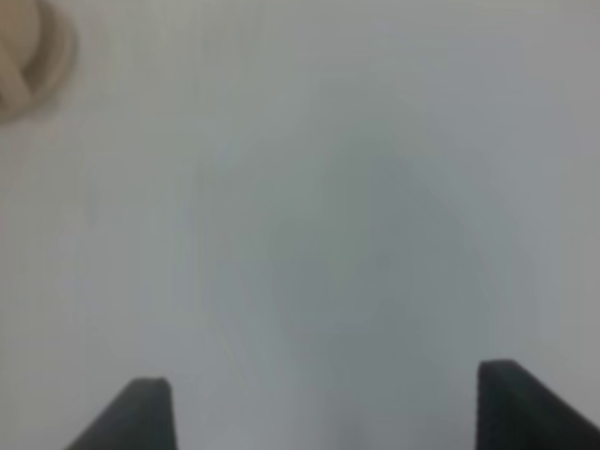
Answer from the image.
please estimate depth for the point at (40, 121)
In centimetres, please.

44.0 cm.

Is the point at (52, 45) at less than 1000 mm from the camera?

Yes.

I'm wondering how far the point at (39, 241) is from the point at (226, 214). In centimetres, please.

10.2 cm.

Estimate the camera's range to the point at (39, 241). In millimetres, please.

395 mm.

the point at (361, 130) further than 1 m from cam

No.

